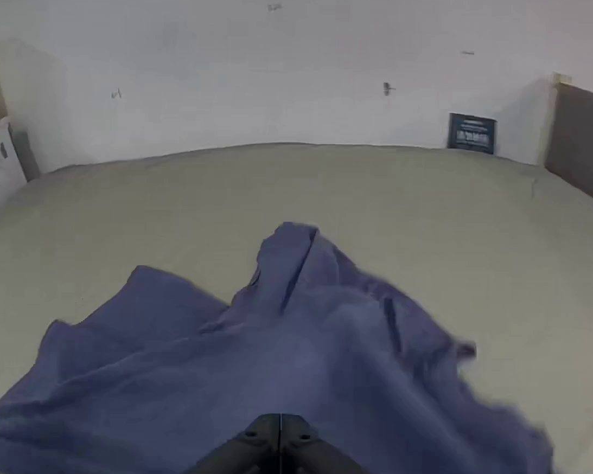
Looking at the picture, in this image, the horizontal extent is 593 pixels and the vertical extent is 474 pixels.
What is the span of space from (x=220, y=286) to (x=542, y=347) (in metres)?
0.41

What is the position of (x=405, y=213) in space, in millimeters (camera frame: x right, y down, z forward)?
(195, -45, 538)

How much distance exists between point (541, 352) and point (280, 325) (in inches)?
12.15

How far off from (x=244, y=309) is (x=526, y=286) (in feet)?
1.27

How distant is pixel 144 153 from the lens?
3.633 feet

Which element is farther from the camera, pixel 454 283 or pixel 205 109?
pixel 205 109

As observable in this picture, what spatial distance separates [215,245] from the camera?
478mm

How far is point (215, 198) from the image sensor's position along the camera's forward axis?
2.093 ft

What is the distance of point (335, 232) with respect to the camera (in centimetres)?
49.2

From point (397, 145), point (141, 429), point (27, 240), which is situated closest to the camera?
point (141, 429)

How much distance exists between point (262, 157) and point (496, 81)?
0.82m

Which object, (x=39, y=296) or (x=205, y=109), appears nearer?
(x=39, y=296)

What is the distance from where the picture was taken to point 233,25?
2.781ft

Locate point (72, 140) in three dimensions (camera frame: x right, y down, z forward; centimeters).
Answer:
(-97.9, -46.8, 110.4)

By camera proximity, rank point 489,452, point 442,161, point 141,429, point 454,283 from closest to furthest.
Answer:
point 489,452, point 141,429, point 454,283, point 442,161

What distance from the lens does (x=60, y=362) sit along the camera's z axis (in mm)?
266

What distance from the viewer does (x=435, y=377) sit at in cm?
24.6

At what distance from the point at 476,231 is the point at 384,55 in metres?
0.68

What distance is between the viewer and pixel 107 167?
996mm

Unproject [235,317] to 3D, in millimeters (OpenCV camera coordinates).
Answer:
(-68, 88, 327)

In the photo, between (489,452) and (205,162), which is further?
(205,162)

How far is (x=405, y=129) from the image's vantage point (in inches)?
38.12

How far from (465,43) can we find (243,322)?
1.05 meters
